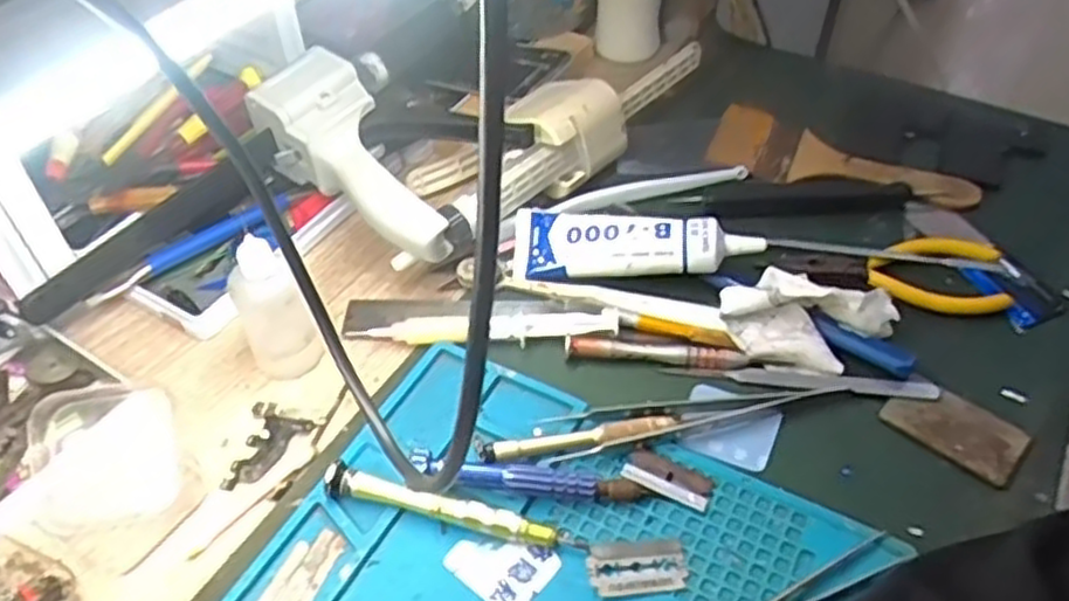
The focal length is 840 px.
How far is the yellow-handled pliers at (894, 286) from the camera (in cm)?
46.7
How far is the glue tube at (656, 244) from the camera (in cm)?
46.5
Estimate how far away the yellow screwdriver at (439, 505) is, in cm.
36.9
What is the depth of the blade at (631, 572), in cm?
35.6
